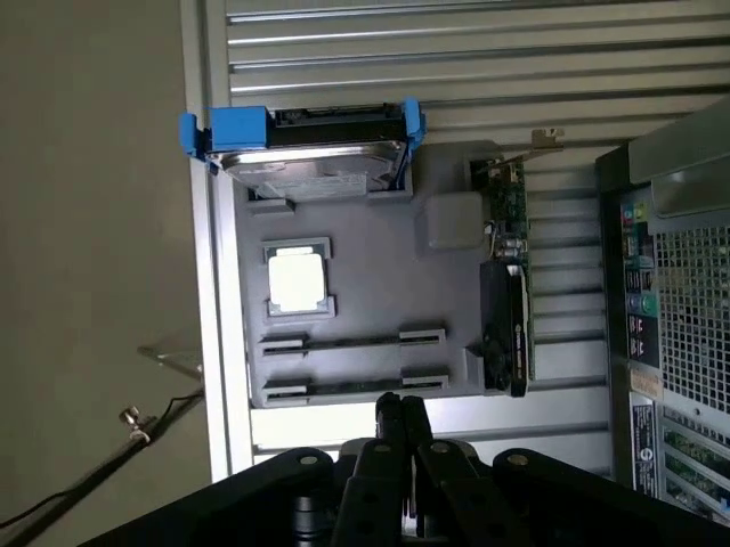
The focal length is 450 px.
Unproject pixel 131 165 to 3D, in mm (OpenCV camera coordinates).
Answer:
(-638, -309, 1222)

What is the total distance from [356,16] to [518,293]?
0.266 meters

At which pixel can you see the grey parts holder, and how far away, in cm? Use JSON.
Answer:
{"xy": [376, 274], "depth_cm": 36.3}

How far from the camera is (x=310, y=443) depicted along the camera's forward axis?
37.4 cm

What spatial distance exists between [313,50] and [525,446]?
1.229 feet

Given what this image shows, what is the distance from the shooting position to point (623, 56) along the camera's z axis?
36.7 centimetres

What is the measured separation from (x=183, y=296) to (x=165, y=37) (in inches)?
27.99

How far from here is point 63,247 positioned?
122.6 centimetres

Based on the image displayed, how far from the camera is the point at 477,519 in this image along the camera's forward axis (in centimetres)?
7.7

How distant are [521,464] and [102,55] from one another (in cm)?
150.1

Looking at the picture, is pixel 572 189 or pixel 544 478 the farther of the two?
pixel 572 189

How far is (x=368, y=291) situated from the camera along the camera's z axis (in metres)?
0.363

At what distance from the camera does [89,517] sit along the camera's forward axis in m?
1.241

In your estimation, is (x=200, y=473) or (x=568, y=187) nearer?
(x=568, y=187)

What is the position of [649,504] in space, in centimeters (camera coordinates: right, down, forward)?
(5.4, 4.2, 8.3)

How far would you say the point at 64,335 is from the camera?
122.7 centimetres

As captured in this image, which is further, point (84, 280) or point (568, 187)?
point (84, 280)

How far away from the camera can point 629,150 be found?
315 mm
